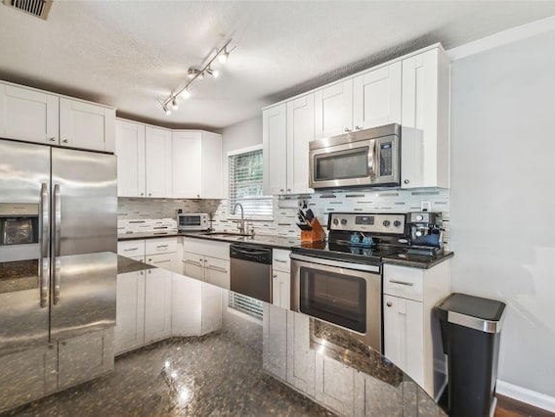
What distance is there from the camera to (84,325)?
2.40ft

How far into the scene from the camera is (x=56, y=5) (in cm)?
180

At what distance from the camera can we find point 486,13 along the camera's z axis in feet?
6.16

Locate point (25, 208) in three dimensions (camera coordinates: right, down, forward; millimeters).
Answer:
(-2280, 5, 2668)

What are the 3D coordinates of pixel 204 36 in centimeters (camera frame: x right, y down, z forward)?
(-52, -123, 211)

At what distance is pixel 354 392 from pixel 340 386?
0.08 feet

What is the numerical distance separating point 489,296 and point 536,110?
1317 millimetres

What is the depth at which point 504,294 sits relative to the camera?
2057 millimetres

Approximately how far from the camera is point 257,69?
2.62 meters

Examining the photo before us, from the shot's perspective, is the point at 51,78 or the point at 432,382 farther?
the point at 51,78

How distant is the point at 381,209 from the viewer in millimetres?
2647

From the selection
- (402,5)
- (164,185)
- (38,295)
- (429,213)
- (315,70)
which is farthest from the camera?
(164,185)

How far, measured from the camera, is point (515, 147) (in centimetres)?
204

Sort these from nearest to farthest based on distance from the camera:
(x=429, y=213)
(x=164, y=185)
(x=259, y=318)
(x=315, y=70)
(x=259, y=318) → (x=429, y=213) → (x=315, y=70) → (x=164, y=185)

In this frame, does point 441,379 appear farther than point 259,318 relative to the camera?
Yes

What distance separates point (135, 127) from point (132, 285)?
3.26 metres

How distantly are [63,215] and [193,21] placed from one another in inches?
88.1

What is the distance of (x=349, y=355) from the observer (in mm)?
600

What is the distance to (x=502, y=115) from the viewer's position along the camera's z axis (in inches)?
82.1

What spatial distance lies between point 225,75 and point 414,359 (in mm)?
2708

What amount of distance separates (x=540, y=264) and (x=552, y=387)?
77 centimetres

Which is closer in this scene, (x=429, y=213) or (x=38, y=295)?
(x=38, y=295)

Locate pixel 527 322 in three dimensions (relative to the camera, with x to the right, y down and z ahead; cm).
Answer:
(168, 77, 197)
